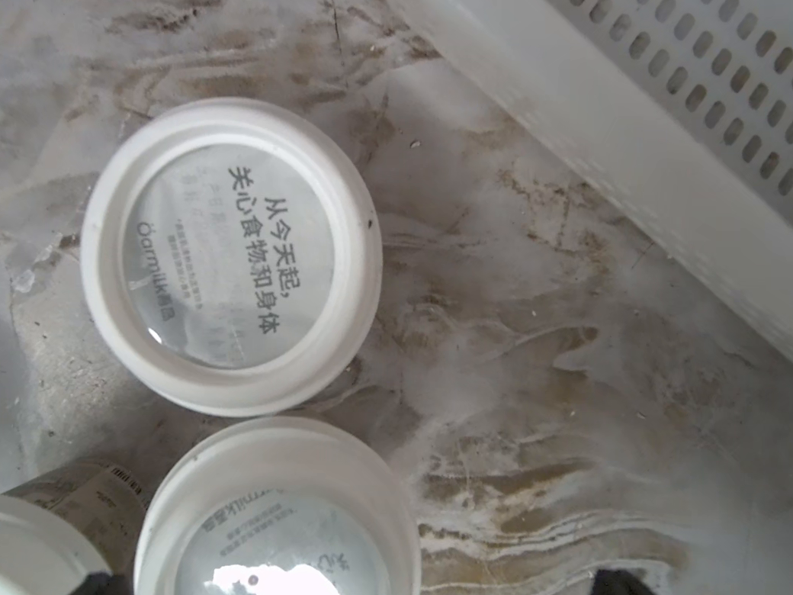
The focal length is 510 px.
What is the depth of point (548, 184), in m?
0.198
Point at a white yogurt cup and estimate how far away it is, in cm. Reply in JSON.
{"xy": [229, 239], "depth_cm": 12.5}
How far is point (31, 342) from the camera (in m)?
0.189
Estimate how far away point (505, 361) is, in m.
0.200
